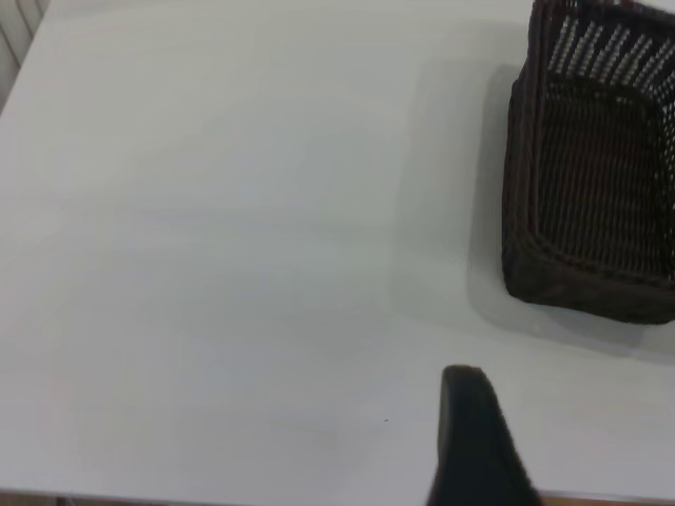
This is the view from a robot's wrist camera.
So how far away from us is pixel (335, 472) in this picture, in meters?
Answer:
0.46 meters
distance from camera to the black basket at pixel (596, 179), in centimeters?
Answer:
61 centimeters
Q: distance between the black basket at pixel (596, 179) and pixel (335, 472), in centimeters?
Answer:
36 centimeters
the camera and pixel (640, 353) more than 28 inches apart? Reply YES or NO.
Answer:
NO
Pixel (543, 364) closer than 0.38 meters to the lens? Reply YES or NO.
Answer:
NO
